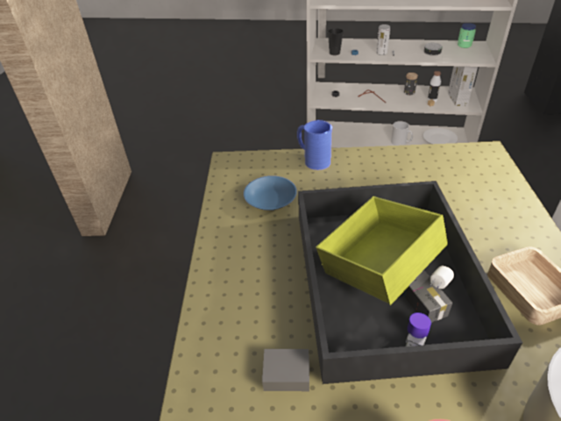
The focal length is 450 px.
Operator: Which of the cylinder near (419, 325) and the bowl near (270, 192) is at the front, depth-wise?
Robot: The cylinder.
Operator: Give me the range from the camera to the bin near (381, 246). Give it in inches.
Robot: 34.0 inches.
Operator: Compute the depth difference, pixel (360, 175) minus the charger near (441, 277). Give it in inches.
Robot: 13.3 inches.
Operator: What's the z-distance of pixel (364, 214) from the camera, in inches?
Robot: 35.0 inches.
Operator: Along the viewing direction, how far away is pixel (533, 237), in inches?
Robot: 37.0 inches.
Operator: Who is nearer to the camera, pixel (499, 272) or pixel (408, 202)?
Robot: Pixel (499, 272).
